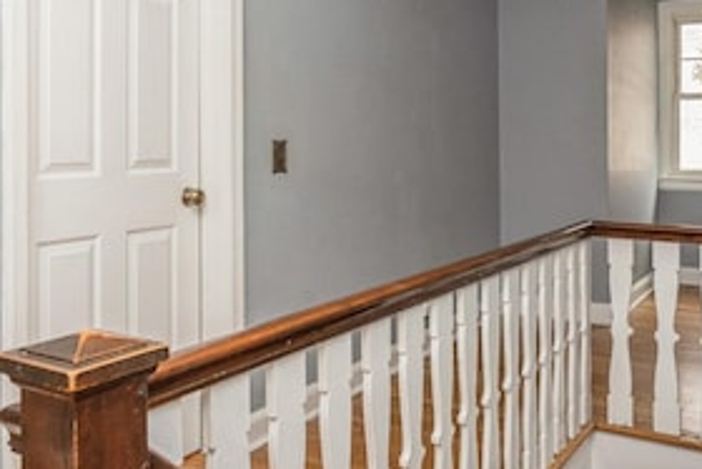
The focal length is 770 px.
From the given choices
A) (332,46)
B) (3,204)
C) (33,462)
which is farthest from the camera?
(332,46)

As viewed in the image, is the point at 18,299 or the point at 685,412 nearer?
the point at 18,299

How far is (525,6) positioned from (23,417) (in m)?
4.28

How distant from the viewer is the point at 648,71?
5474mm

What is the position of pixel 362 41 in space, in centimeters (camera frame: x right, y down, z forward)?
(5, -86, 335)

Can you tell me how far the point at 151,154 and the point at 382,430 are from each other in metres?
1.24

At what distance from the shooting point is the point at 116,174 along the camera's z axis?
241cm

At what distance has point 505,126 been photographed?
482cm

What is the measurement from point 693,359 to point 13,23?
3359mm

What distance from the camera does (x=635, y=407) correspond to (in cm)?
336

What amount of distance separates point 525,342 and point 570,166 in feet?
7.67

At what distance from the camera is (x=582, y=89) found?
14.8ft

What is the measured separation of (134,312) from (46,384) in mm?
1597

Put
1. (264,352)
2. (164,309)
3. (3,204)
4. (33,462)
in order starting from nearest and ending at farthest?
1. (33,462)
2. (264,352)
3. (3,204)
4. (164,309)

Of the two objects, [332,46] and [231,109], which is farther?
[332,46]

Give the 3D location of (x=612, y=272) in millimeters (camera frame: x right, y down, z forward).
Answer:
(1027, 134, 3055)

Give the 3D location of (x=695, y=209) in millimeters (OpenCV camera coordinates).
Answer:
(2574, -205, 5742)

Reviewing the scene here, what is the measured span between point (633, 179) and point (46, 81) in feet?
13.3

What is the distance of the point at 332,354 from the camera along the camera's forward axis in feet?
5.05

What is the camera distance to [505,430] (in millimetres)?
2478

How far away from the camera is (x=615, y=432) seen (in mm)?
3144

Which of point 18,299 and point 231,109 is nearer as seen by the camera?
point 18,299

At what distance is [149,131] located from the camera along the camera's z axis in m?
2.51
